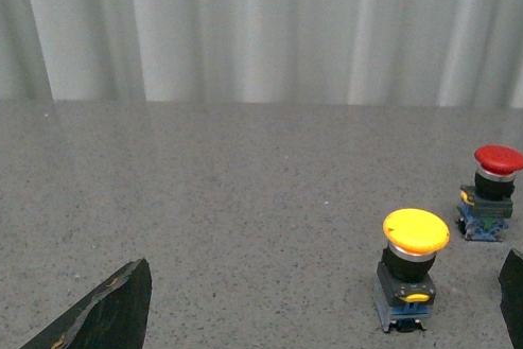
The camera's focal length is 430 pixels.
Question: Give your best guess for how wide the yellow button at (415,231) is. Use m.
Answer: approx. 0.039 metres

